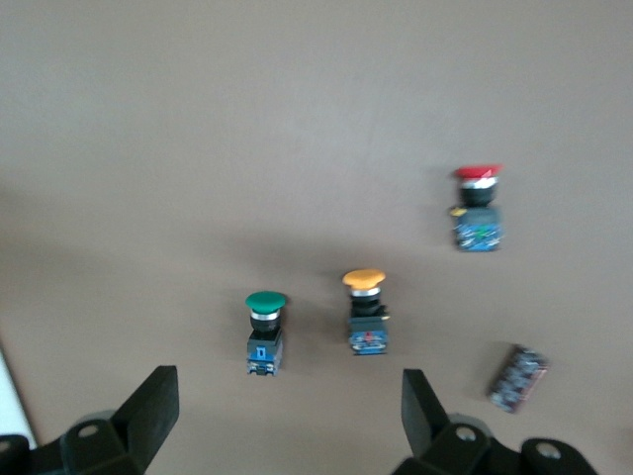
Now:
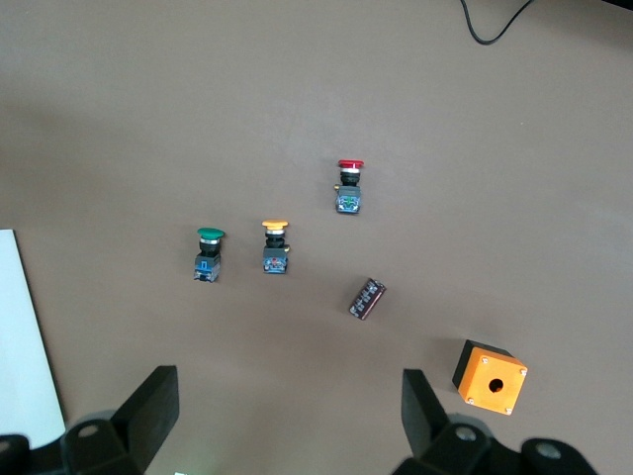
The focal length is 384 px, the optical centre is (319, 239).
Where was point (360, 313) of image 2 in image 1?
[512, 405]
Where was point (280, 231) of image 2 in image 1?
[373, 290]
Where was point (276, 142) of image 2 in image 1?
[351, 150]
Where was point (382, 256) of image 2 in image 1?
[533, 310]
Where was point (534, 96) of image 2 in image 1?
out of view
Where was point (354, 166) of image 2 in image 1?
[485, 177]
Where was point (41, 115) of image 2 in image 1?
[4, 152]
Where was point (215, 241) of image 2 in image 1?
[273, 315]
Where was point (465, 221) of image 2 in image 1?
out of view
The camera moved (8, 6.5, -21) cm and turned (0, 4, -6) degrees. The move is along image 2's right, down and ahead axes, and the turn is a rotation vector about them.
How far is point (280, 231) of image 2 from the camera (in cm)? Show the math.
In image 1: (373, 290)
Lens distortion: small
Corrected for the turn = (373, 290) rotated by (0, -4, 6) degrees = (340, 294)
Disparity in y = 294 − 231 = 63 px
Pixels from centre = 294 − 239 = 55 px
Depth = (focal length × move down − pixels from centre × move ahead) ÷ disparity = (384 × 6.5 − 55 × (-21)) ÷ 63 = (2496 − (-1155)) ÷ 63 = 3651 ÷ 63 = 58.0 cm
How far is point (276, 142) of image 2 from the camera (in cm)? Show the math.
In image 1: (351, 150)
Lens distortion: small
Corrected for the turn = (351, 150) rotated by (0, -4, 6) degrees = (333, 153)
Disparity in x = 333 − 276 = 57 px
Pixels from centre = 333 − 319 = 14 px
Depth = (focal length × move right − pixels from centre × move ahead) ÷ disparity = (384 × 8 − 14 × (-21)) ÷ 57 = (3072 − (-294)) ÷ 57 = 3366 ÷ 57 = 59.1 cm
